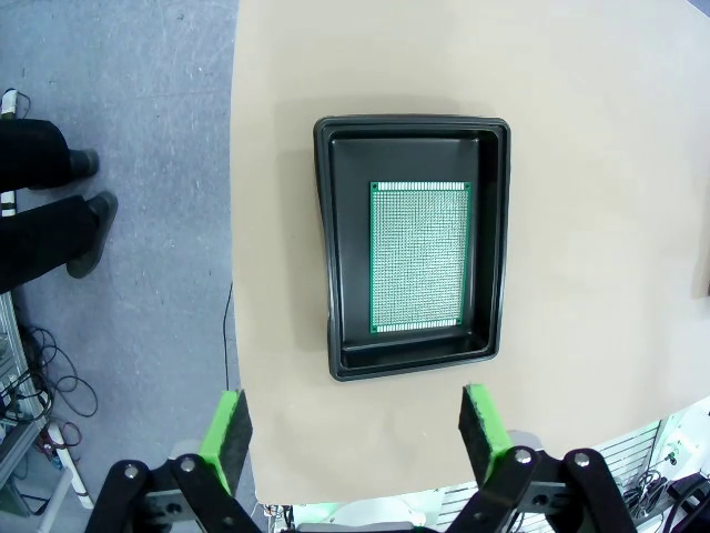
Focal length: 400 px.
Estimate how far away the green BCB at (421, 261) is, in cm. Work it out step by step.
Actual size ≈ 11.9 cm
Opposite edges: (421, 181), (421, 329)
Apparent size = 329 - 181 = 148 px
Distance = focal length · actual size / apparent size = 400 · 11.9 / 148 = 32.2 cm
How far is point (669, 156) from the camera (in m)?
0.331
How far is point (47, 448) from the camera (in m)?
1.180
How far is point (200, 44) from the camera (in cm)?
92.4
